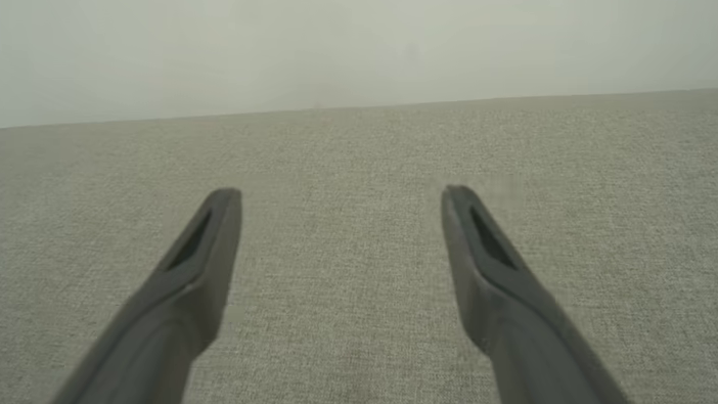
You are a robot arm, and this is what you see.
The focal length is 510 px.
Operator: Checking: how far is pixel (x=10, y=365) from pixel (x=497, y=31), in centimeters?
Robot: 50.7 centimeters
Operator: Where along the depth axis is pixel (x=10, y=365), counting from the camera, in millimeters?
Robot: 241 millimeters
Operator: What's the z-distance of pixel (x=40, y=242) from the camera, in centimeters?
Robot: 31.6 centimeters
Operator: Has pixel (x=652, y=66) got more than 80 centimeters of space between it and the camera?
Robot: no
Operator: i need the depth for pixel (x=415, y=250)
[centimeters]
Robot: 26.2 centimeters
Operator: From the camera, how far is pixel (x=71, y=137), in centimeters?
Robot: 47.0 centimeters
